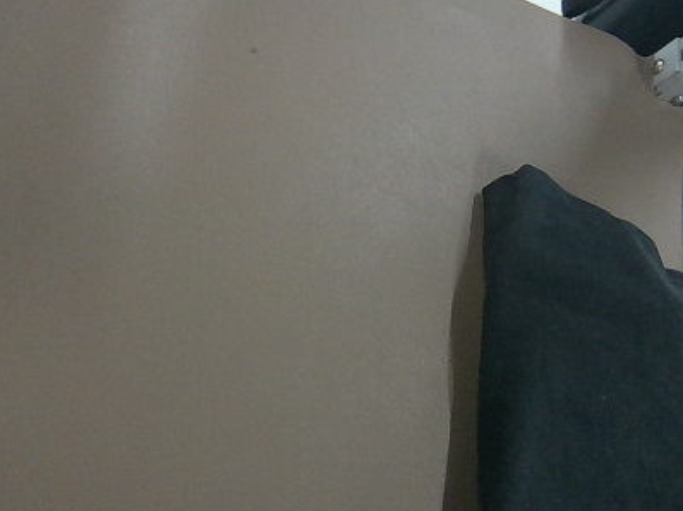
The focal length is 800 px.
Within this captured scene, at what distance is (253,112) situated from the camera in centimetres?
37.5

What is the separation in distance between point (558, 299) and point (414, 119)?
11.9 cm

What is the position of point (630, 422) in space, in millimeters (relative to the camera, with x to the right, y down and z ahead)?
(145, 84, 396)

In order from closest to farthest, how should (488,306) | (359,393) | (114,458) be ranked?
(114,458), (359,393), (488,306)

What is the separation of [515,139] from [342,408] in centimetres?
18.8

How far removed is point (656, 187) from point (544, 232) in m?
0.11

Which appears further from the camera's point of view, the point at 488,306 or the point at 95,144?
the point at 488,306

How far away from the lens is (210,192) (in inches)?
13.87

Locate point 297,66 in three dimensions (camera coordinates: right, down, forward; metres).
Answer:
(-0.022, -0.094, 0.395)

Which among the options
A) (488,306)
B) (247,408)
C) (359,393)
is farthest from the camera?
(488,306)

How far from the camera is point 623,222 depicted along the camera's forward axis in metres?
0.43

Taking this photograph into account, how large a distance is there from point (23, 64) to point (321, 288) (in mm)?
158

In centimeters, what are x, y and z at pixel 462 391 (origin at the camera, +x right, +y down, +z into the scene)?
(5.6, 6.4, 37.2)

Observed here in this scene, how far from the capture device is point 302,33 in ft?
1.32

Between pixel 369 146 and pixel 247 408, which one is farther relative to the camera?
pixel 369 146

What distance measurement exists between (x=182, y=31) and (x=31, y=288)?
0.464ft

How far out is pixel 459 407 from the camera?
36.8cm

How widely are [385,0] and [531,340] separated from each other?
19.9 cm

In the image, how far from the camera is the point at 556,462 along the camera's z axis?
0.37m

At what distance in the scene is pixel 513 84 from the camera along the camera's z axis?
453mm

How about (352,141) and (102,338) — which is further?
(352,141)

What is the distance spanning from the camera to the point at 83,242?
1.059 ft

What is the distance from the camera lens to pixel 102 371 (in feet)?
1.02
